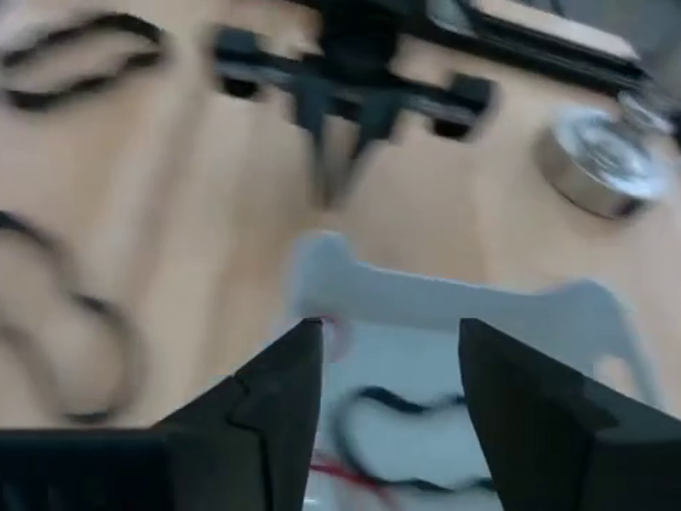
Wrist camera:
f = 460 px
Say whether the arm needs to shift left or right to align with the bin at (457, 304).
Confirmed: right.
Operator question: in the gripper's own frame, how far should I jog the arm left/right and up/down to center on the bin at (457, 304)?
Go 5.4 centimeters to the right and 6.5 centimeters down.
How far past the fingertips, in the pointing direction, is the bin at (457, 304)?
Estimated 14.6 centimeters.
